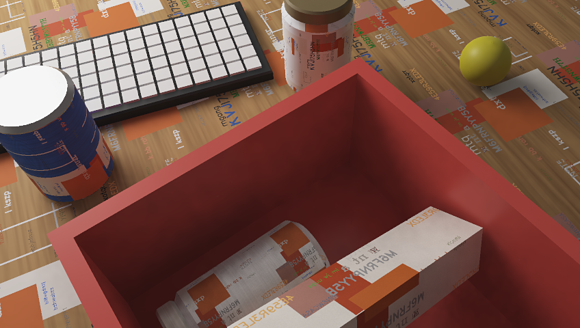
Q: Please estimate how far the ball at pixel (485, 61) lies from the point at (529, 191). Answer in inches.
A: 5.3 inches
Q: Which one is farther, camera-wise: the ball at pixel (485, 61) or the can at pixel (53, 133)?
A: The ball
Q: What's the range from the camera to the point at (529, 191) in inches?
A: 18.5 inches
